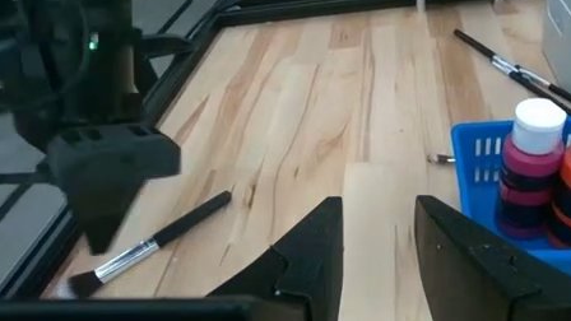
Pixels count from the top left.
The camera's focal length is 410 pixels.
Holding the silver ferrule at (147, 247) still, which way must the gripper be shifted, left or right as the camera sees it, to end up at the silver ferrule?

Left

If the robot turned its wrist camera as little as possible so that the silver ferrule ended up dead centre, would it turn right or left?

Left

